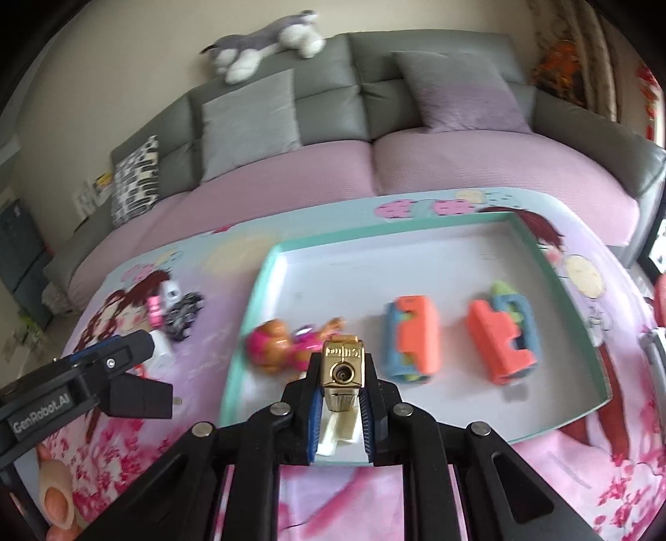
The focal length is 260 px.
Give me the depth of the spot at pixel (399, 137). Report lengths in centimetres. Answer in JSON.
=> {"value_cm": 67.8}
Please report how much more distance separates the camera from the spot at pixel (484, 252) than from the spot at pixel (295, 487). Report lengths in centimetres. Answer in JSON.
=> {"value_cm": 10.3}
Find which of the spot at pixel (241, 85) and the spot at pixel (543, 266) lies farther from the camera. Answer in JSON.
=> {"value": "spot at pixel (241, 85)"}
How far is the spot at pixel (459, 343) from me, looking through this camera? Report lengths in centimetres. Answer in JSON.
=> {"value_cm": 19.1}
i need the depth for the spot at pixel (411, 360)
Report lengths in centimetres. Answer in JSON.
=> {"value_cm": 17.4}
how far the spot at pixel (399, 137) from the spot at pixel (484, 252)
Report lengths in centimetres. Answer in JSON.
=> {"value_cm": 62.0}
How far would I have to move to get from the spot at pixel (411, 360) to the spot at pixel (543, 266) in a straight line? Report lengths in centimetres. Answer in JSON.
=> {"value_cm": 16.9}
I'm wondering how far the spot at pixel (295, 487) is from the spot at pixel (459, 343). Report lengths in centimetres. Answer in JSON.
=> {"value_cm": 17.0}
